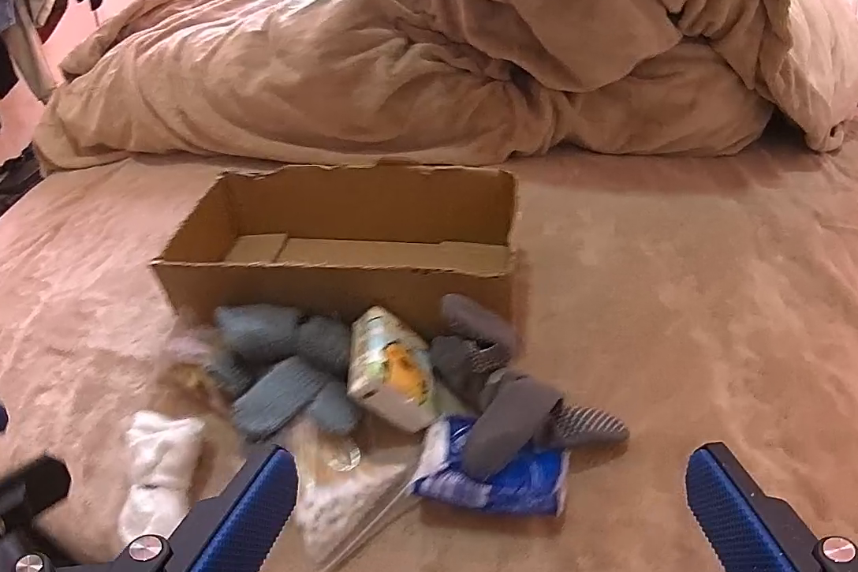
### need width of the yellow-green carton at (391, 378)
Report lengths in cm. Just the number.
6.6

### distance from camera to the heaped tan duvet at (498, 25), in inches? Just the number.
17.3

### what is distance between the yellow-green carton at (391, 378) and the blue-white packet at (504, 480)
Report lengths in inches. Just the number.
3.0

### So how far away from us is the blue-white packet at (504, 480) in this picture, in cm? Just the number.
21.7

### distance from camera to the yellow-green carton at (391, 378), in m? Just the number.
0.242

